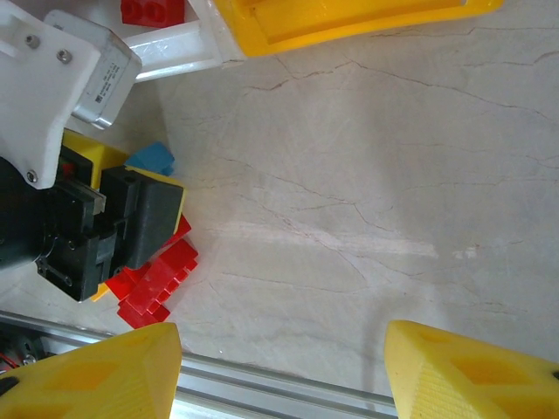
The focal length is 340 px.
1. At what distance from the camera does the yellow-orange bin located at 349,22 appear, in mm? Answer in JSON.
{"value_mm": 159}
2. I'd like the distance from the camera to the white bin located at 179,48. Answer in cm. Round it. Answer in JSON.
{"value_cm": 18}
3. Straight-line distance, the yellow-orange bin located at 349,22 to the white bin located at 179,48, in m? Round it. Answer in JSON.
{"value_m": 0.09}
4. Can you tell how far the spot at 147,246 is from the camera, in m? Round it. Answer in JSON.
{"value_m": 0.20}
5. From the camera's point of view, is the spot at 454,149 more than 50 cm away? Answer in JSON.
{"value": false}
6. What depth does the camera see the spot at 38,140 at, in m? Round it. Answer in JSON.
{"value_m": 0.14}
